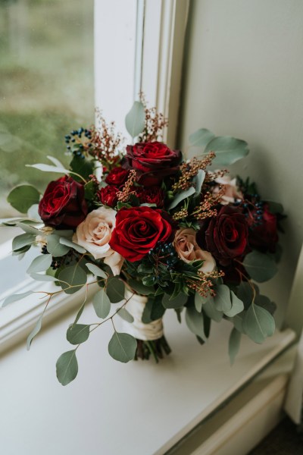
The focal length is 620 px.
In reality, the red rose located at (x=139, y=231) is seven centimetres wide.
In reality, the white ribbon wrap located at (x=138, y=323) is six centimetres wide.
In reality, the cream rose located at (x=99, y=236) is five centimetres wide.
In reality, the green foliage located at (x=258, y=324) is four centimetres wide.
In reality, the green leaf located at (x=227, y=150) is four centimetres wide.
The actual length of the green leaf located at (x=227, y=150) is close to six centimetres.
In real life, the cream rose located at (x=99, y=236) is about eight centimetres long.
